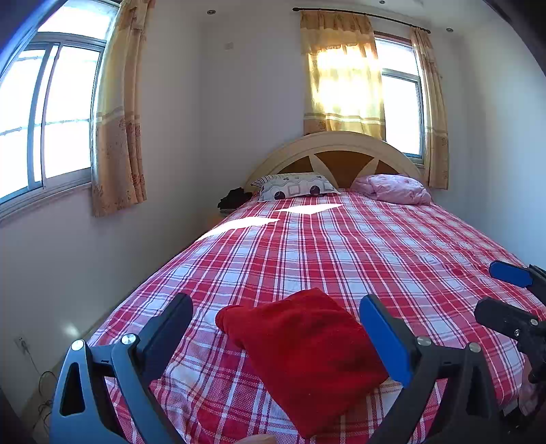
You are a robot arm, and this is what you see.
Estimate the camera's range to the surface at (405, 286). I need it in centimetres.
47.0cm
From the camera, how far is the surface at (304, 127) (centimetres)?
176.8cm
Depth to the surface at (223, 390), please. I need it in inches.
9.6in
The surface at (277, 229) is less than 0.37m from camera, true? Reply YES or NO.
NO
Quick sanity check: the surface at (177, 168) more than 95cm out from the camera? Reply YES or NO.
YES
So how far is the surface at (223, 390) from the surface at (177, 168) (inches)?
71.7in
